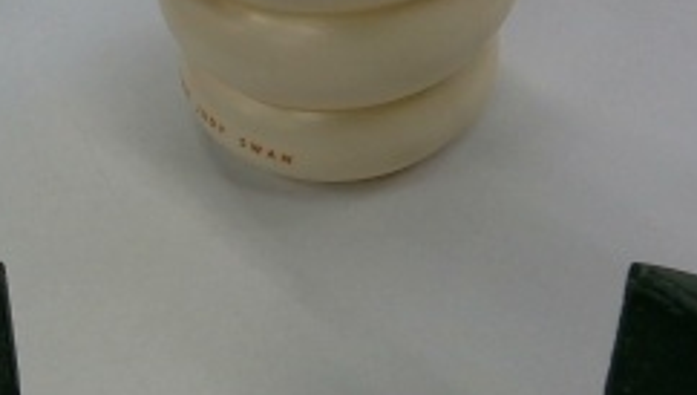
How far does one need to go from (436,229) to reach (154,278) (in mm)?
86

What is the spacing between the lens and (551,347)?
174 millimetres

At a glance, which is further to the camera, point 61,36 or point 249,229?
point 61,36

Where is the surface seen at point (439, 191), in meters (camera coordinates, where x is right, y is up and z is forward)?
(0.027, 0.001, 0.202)

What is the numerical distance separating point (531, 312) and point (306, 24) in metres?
0.10

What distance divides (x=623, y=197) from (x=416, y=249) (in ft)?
0.21

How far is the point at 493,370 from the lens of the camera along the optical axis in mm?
169

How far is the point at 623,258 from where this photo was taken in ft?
0.62

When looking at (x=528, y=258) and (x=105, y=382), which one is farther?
(x=528, y=258)

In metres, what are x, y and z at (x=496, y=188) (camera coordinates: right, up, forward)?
(0.045, 0.002, 0.203)

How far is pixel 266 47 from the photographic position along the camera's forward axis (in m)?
0.15

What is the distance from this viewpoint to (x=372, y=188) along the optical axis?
202 mm

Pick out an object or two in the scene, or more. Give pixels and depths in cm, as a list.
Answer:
- cream ringed cup (341, 27): 15.0 cm

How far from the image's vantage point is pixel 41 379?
162 millimetres

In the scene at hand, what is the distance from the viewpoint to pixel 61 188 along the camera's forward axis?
0.655 ft

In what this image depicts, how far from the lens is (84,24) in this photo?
0.25 meters

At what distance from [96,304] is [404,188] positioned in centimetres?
10.1

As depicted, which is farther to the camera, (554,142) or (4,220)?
(554,142)
